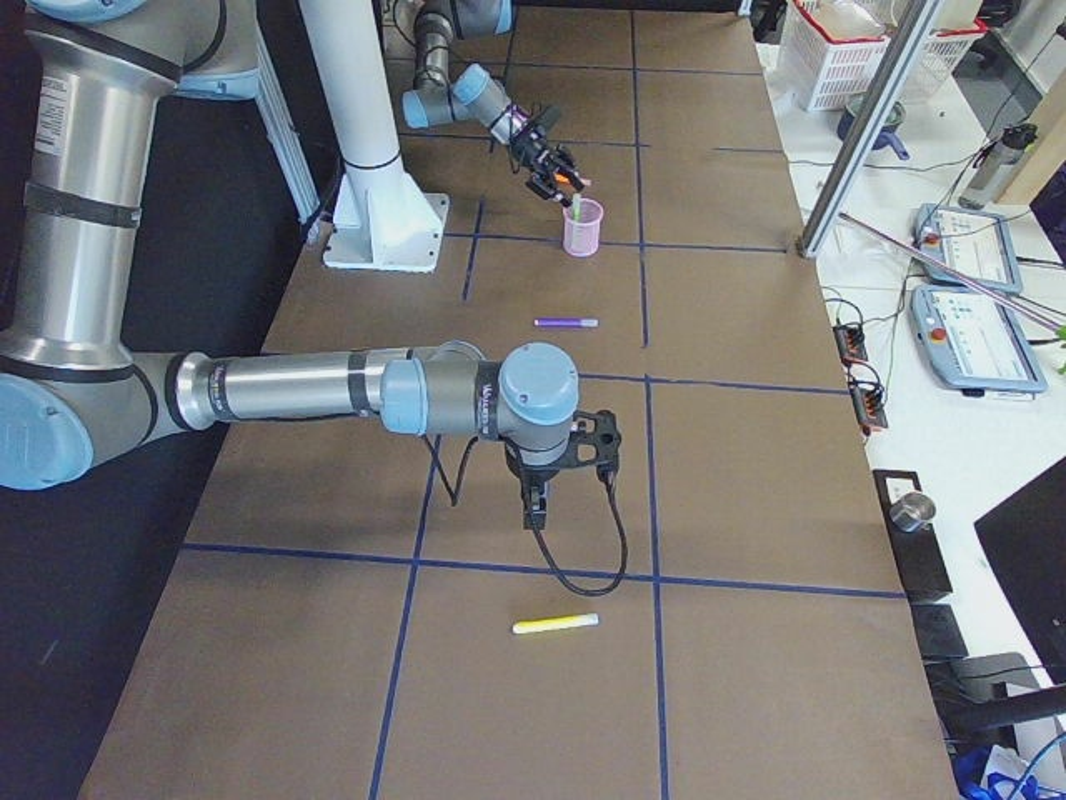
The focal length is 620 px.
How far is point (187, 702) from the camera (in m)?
0.905
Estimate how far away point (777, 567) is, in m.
1.018
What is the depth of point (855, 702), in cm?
90.3
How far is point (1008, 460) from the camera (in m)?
1.252
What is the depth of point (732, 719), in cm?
89.0
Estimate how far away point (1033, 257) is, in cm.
158.8
